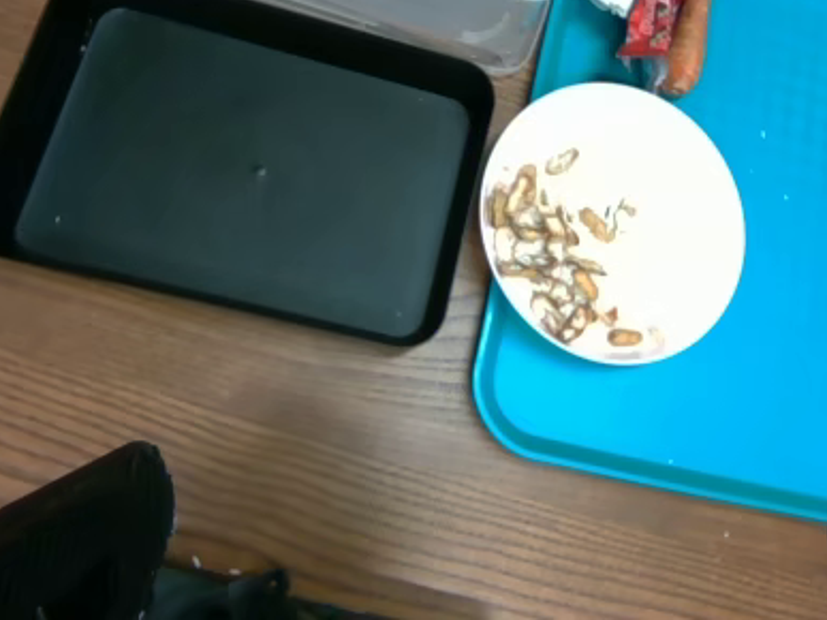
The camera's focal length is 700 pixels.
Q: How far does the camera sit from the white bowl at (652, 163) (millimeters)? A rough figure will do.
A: 476 millimetres.
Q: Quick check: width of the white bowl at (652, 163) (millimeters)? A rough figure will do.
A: 186 millimetres.
